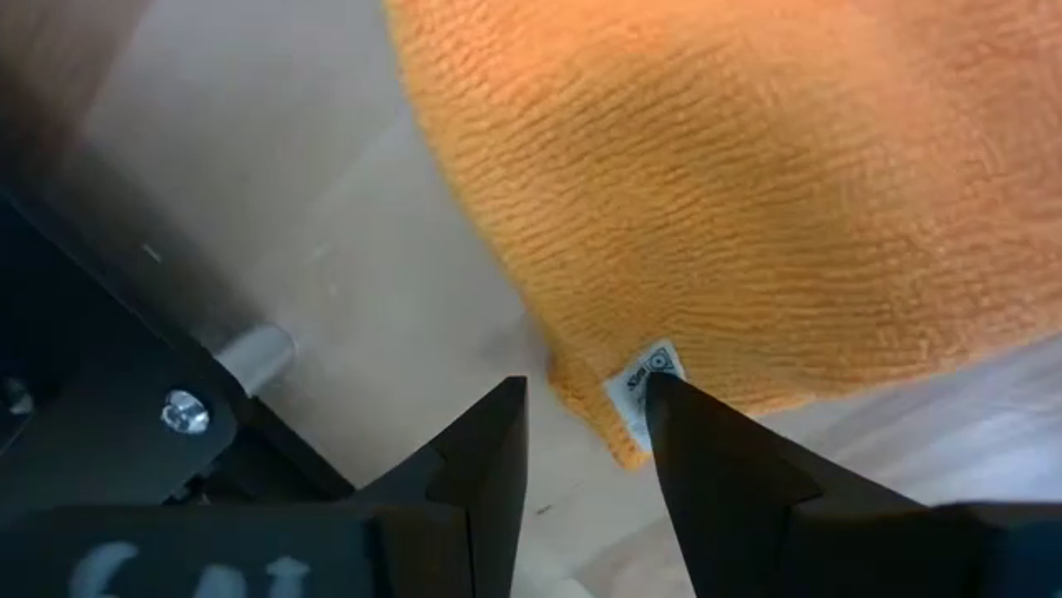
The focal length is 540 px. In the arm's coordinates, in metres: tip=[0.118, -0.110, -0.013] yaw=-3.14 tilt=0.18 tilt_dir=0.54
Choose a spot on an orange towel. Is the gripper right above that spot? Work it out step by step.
Orange towel: pixel (754, 173)
Going straight down, the gripper lands at: (586, 390)
Offset right in the picture ≈ 0.025 m
Offset up in the picture ≈ 0.046 m
Picture right, in the arm's axes = (cos(yaw), sin(yaw)) = (cos(-3.14), sin(-3.14)) = (-1.000, -0.002)
Picture up, in the arm's axes = (-sin(yaw), cos(yaw)) = (0.002, -1.000)
Move = offset right · picture right + offset up · picture up = 0.025 · (-1.000, -0.002) + 0.046 · (0.002, -1.000) = (-0.025, -0.046) m
Goal = tip + move = (0.118, -0.110) + (-0.025, -0.046) = (0.093, -0.156) m
Length of the move = √((-0.025)² + (-0.046)²) = 0.052 m
Lined up (within 0.02 m)? 0.052 ≥ 0.02, so no
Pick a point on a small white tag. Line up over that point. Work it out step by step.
Small white tag: pixel (657, 359)
Going straight down, the gripper lands at: (586, 390)
Offset right in the picture ≈ 0.013 m
Offset up in the picture ≈ 0.009 m
Picture right, in the arm's axes = (cos(yaw), sin(yaw)) = (cos(-3.14), sin(-3.14)) = (-1.000, -0.002)
Picture up, in the arm's axes = (-sin(yaw), cos(yaw)) = (0.002, -1.000)
Move = offset right · picture right + offset up · picture up = 0.013 · (-1.000, -0.002) + 0.009 · (0.002, -1.000) = (-0.013, -0.009) m
Goal = tip + move = (0.118, -0.110) + (-0.013, -0.009) = (0.105, -0.119) m
Length of the move = √((-0.013)² + (-0.009)²) = 0.016 m
Lined up before the move (within 0.02 m)? 0.016 < 0.02, so yes
